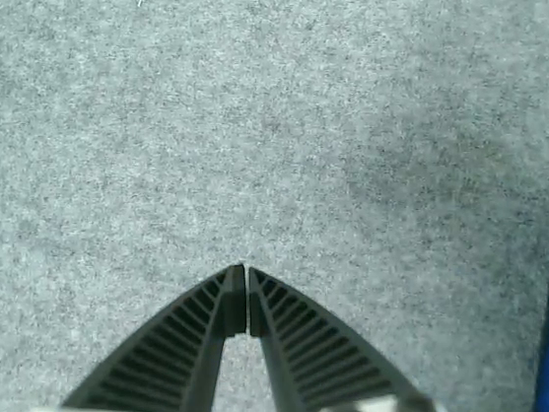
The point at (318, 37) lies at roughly 27 cm from the camera.
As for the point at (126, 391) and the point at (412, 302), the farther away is the point at (412, 302).
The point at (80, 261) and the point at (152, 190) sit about 6 cm from each other.
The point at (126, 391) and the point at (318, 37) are 24 cm apart.
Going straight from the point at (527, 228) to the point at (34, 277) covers 29 cm.
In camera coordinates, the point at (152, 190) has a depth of 27 cm.
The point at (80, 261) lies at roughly 27 cm from the camera.
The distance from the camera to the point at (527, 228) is 25 cm.
